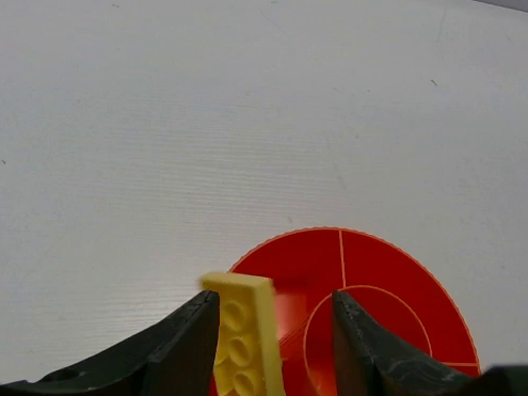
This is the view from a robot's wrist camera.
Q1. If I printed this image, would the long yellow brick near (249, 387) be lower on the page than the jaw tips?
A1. yes

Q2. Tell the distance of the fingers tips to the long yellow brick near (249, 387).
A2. 3.6 cm

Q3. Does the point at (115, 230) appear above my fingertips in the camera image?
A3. yes

